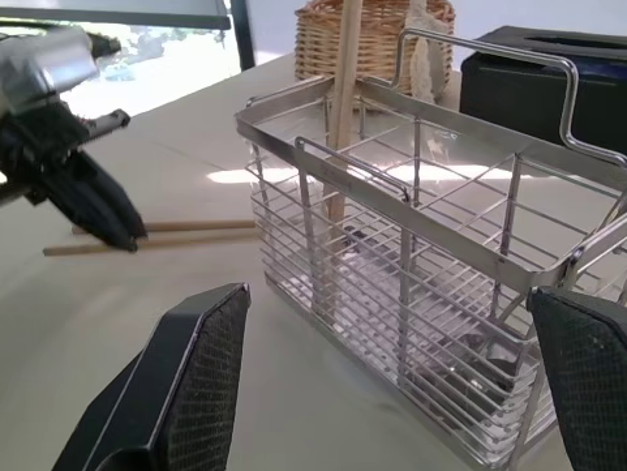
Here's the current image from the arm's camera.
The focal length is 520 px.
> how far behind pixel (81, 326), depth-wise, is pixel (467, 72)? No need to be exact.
18 cm
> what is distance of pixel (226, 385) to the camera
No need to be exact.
8 cm
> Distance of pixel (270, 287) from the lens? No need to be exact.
39 cm
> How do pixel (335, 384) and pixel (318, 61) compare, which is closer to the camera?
pixel (335, 384)
